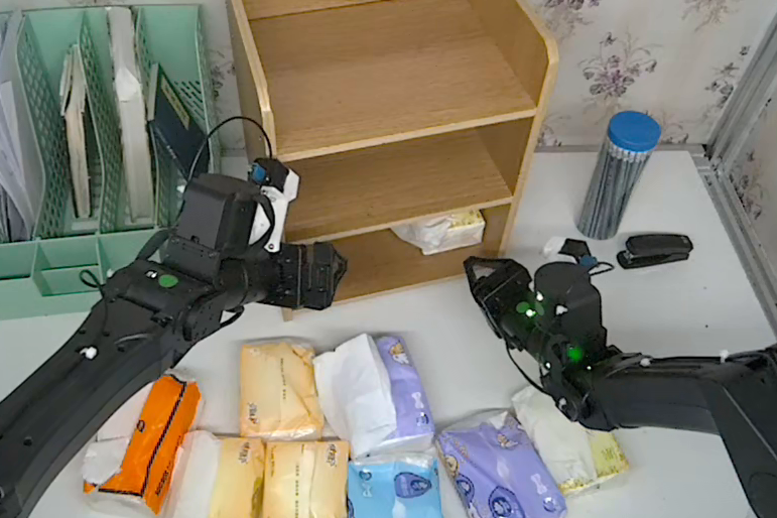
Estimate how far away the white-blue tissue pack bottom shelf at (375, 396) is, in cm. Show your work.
Physical span ~ 13.8 cm
Edges: (353, 340), (397, 452)
Apparent span = sqrt((397 - 353)**2 + (452 - 340)**2) = 120 px
Focal length ~ 740 px
Distance = focal length * physical span / apparent span = 740 * 13.8 / 120 = 85.1 cm
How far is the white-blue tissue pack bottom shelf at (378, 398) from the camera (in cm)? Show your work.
Physical span ~ 11.0 cm
Edges: (336, 415), (419, 382)
Apparent span = sqrt((419 - 336)**2 + (415 - 382)**2) = 89 px
Distance = focal length * physical span / apparent span = 740 * 11.0 / 89 = 91.5 cm
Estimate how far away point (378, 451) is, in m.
0.863
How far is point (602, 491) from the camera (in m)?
0.863
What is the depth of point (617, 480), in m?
0.844
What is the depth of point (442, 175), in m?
0.971
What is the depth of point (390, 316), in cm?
103.5
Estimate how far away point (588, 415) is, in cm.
72.5
